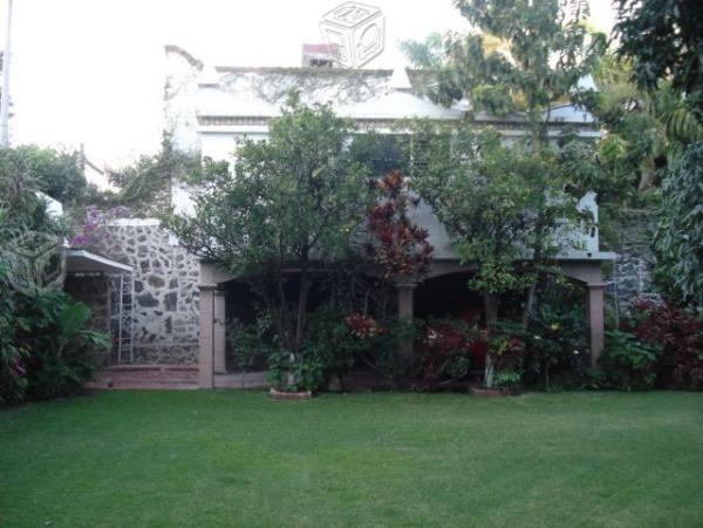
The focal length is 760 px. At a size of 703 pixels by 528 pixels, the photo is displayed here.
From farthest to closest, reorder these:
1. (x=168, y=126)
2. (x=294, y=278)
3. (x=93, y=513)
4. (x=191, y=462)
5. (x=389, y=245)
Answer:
(x=168, y=126) > (x=294, y=278) > (x=389, y=245) > (x=191, y=462) > (x=93, y=513)

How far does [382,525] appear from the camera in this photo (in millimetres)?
5523

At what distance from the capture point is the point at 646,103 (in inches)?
655

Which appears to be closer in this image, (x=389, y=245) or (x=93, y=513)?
(x=93, y=513)

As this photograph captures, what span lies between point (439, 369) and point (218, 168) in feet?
15.6

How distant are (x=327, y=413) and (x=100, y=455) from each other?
3.47m

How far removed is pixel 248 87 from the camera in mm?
13297

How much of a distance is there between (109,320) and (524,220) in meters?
8.70

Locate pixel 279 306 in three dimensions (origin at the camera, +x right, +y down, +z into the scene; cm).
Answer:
(-122, 72, 1277)

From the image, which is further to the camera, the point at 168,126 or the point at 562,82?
the point at 168,126

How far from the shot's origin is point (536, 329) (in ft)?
42.0

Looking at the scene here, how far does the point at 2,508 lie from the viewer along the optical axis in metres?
5.79

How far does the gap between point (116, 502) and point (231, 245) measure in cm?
567

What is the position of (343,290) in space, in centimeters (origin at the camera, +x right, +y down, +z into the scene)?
(-13, 44, 1255)

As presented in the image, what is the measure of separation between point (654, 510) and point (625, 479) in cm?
91

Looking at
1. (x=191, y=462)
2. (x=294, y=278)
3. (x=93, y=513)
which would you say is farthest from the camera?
(x=294, y=278)

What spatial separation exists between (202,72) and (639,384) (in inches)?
433

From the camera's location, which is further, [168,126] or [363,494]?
[168,126]

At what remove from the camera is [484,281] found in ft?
37.9

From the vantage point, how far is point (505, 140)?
13188 millimetres

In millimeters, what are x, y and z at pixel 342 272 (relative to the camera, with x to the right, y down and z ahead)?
(-142, 142, 12203)

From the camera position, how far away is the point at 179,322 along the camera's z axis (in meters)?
15.8

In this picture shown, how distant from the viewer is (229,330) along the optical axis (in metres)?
12.2
